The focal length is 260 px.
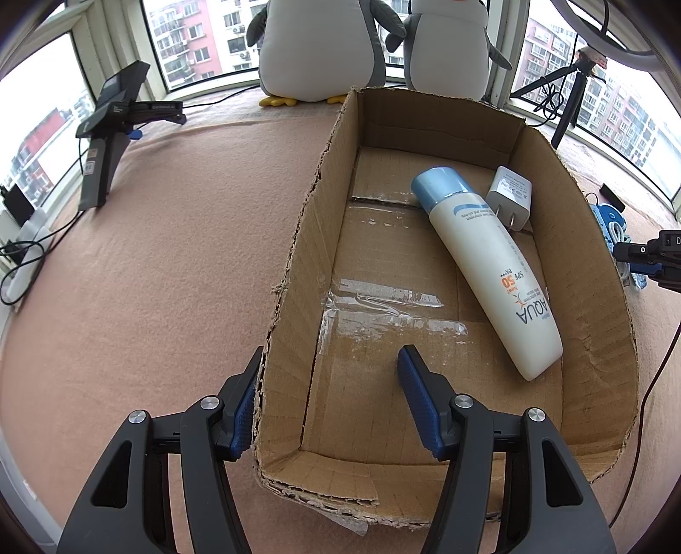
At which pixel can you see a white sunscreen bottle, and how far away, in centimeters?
(485, 260), 12.2 centimeters

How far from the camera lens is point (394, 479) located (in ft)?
0.29

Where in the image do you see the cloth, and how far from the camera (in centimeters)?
[206, 227], 18.4 centimeters

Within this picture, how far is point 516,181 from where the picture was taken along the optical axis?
0.16m

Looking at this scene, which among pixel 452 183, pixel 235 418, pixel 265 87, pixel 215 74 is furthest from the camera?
pixel 215 74

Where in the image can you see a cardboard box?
[596, 264]

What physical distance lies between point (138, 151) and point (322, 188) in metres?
0.38

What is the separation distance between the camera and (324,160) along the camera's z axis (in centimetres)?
11.6

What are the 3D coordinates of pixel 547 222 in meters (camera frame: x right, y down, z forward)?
(0.162, -0.046, 0.147)

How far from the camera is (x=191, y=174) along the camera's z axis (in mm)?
223

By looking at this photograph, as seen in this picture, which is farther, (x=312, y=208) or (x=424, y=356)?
(x=424, y=356)

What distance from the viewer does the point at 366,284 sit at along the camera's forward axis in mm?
148

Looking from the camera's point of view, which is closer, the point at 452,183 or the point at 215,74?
the point at 452,183

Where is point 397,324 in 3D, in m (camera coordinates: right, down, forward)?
(0.033, 0.022, 0.136)

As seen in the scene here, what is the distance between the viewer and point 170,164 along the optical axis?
0.24m

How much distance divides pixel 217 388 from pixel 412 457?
0.356 ft

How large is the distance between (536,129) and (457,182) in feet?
0.38

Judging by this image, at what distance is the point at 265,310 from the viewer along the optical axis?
149 millimetres

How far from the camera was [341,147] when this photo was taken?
0.488 feet

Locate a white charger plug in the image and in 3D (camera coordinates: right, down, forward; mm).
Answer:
[511,198], at (124, -60, 147)

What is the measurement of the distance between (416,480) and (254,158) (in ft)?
0.91
